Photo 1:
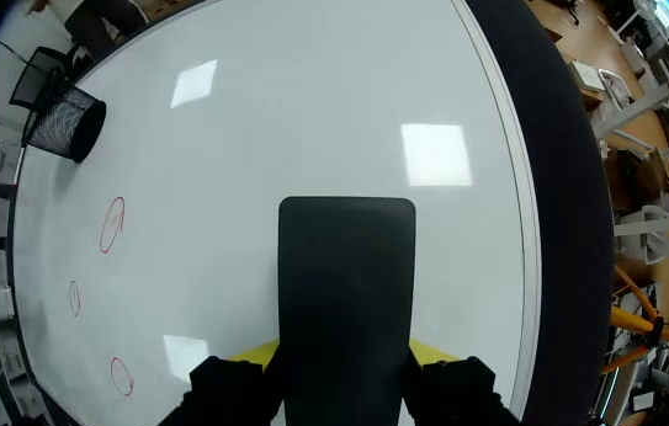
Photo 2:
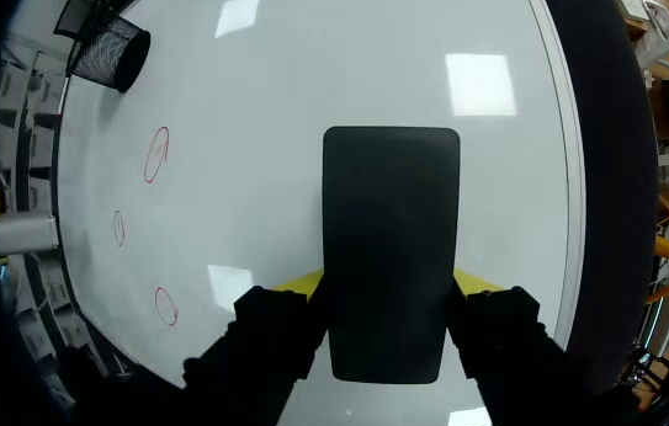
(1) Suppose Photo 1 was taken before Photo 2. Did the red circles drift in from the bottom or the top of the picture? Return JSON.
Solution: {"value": "the bottom"}
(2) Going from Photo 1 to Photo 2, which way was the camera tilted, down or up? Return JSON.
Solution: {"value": "down"}
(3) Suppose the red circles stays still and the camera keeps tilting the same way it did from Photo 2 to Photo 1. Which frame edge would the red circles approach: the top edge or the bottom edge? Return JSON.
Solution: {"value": "the bottom edge"}
